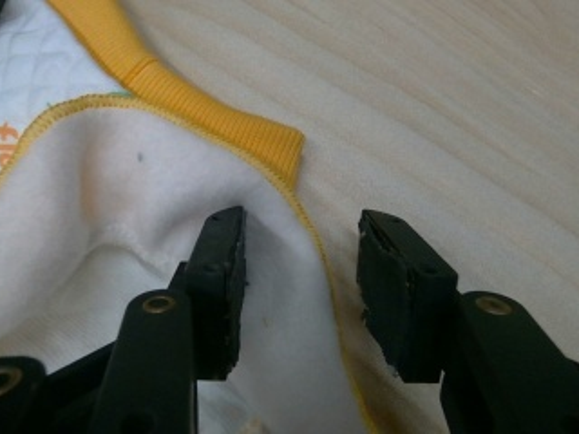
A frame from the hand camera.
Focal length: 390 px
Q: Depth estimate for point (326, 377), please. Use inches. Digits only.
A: 3.2
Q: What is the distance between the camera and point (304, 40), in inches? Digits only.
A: 5.3
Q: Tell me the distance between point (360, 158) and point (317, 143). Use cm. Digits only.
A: 1.4
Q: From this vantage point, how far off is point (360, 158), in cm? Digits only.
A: 12.3
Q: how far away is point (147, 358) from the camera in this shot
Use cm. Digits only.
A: 5.4
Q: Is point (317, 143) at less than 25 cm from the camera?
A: Yes.
